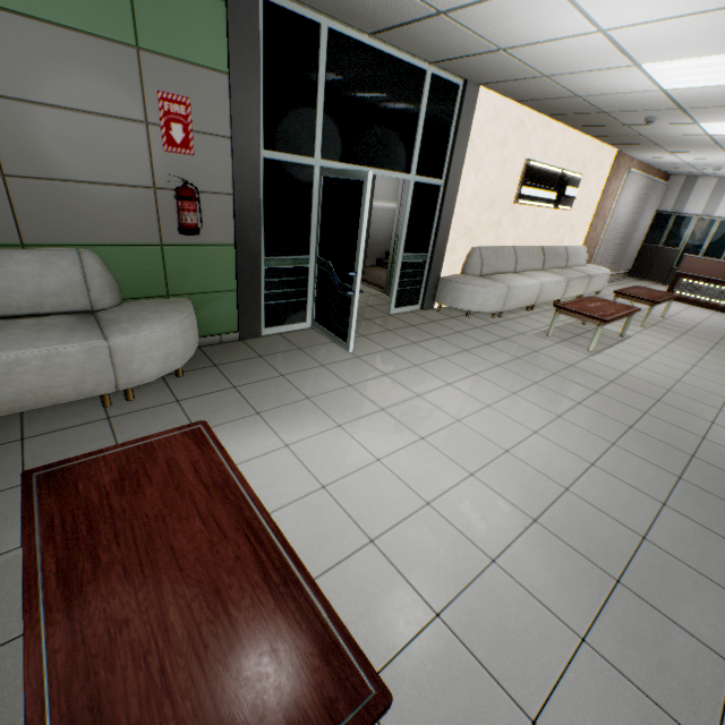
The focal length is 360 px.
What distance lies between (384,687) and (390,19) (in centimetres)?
487

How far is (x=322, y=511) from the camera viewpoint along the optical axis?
226 centimetres

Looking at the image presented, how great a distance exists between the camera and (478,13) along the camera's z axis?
313cm

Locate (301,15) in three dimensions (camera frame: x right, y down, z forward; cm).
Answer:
(-58, -333, 348)

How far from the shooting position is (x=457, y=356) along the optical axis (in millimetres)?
4723

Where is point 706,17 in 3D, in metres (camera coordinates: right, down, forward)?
(2.62, -2.63, 2.77)

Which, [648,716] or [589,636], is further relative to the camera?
[589,636]

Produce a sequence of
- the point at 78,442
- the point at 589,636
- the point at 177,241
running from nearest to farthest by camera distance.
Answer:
the point at 589,636
the point at 78,442
the point at 177,241

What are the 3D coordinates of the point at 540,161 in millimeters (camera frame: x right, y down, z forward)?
(3382, -3811, 6871)

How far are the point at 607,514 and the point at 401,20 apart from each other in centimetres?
462

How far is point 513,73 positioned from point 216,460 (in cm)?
548

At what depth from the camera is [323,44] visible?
3.69 meters

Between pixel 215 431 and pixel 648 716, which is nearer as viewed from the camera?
pixel 648 716

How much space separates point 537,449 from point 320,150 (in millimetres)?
3854

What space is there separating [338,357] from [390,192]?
20.6 feet

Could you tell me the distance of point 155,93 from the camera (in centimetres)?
302

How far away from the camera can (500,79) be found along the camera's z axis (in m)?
4.76

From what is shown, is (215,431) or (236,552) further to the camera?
(215,431)

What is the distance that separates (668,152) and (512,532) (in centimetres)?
1023

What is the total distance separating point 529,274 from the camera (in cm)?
727

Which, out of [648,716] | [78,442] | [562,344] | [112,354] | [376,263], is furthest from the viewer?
[376,263]

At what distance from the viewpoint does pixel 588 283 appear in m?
8.52

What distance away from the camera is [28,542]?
1339 millimetres
